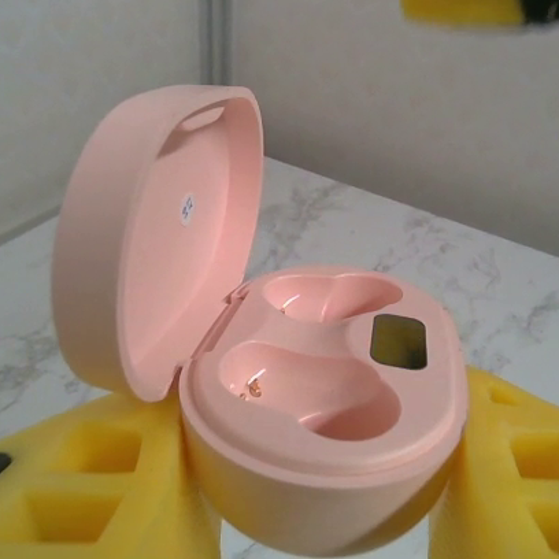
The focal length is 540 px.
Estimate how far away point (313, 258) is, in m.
0.596
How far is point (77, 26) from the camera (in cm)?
59.0
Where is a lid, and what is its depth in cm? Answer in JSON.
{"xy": [159, 214], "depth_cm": 8.7}
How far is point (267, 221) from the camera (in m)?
0.647
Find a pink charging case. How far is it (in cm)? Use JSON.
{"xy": [317, 376], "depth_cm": 7.8}
